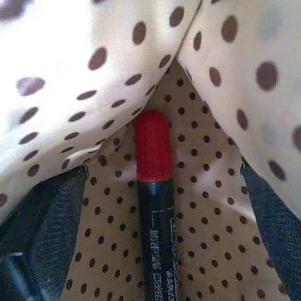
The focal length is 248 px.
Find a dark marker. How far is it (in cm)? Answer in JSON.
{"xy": [155, 207], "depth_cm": 12.0}
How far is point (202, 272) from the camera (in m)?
0.133
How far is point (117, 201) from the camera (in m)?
0.128
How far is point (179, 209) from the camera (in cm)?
13.6
